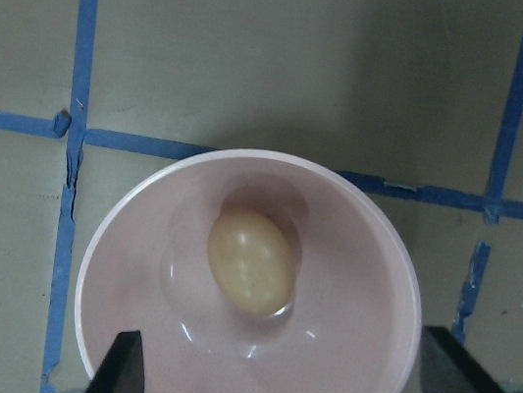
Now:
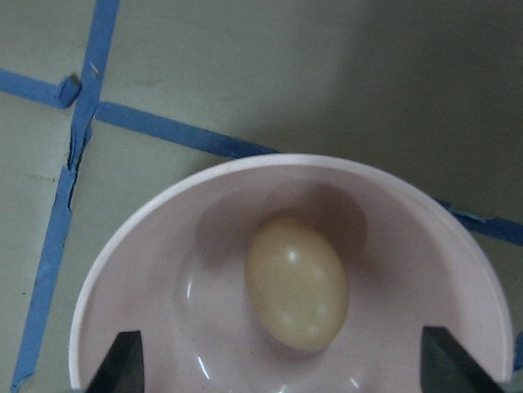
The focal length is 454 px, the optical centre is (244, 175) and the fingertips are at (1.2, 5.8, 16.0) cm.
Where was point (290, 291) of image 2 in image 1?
[245, 268]
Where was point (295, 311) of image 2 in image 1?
[251, 285]
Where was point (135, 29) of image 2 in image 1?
[108, 68]
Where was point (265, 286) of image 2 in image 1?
[226, 266]
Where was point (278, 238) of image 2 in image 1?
[231, 224]
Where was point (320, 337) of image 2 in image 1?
[274, 302]
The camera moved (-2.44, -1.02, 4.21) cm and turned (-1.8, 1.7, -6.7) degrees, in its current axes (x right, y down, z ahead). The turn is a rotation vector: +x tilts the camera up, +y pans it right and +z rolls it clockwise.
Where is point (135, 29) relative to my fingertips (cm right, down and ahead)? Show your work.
Same point in image 1: (108, 68)
Lens distortion: small
Without the rotation = (108, 68) rotated by (1.8, -1.7, 6.7) degrees = (107, 36)
Disparity in x = 107 - 135 = -28 px
Pixels from centre = 107 - 244 = -137 px
Depth = (focal length · move right - pixels from centre · move ahead) / disparity = (454 · (-2.44) - (-137) · 4.21) / (-28) = (-1107.76 - (-576.77)) / (-28) = -530.99 / (-28) = 19.0 cm
Right of the camera = (x - centre x) · depth / focal length = (135 - 244) · 19.0 / 454 = -4.6 cm
Down from the camera = (y - centre y) · depth / focal length = (29 - 175) · 19.0 / 454 = -6.1 cm
Offset = (right, down, depth) - fingertips = (-4.6, -6.1, 19.0) - (1.2, 5.8, 16.0) = (-5.8, -11.9, 3.0) cm
Between the fingers? no
